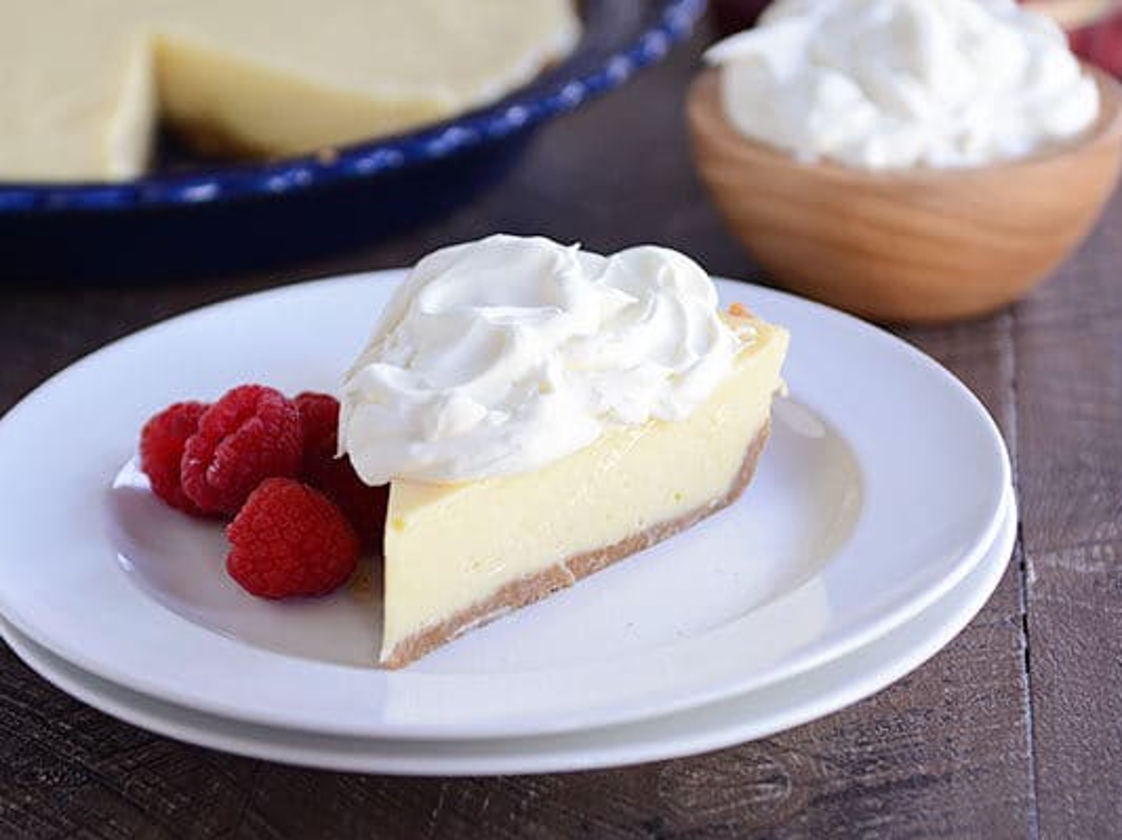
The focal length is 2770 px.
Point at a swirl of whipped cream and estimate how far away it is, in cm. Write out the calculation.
Position in the image: (529, 356)
Edge pixels: (344, 407), (714, 306)
Apparent size = √((714 − 344)² + (407 − 306)²) = 384 px
Actual size ≈ 7.1 cm
Depth = focal length × actual size ÷ apparent size = 2770 × 7.1 ÷ 384 = 51.2 cm
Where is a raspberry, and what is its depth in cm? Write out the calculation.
Position in the image: (291, 542)
Edge pixels: (226, 531), (358, 554)
Apparent size = √((358 − 226)² + (554 − 531)²) = 134 px
Actual size ≈ 2.5 cm
Depth = focal length × actual size ÷ apparent size = 2770 × 2.5 ÷ 134 = 51.7 cm
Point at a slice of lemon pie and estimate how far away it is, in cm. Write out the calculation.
Position in the image: (546, 422)
Edge pixels: (386, 527), (739, 308)
Apparent size = √((739 − 386)² + (527 − 308)²) = 415 px
Actual size ≈ 7.7 cm
Depth = focal length × actual size ÷ apparent size = 2770 × 7.7 ÷ 415 = 51.4 cm
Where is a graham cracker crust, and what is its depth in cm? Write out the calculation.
Position in the image: (569, 569)
Edge pixels: (384, 666), (767, 438)
Apparent size = √((767 − 384)² + (666 − 438)²) = 446 px
Actual size ≈ 8.3 cm
Depth = focal length × actual size ÷ apparent size = 2770 × 8.3 ÷ 446 = 51.5 cm
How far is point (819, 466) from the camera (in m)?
0.553
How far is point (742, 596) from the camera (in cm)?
51.3
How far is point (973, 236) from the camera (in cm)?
63.1
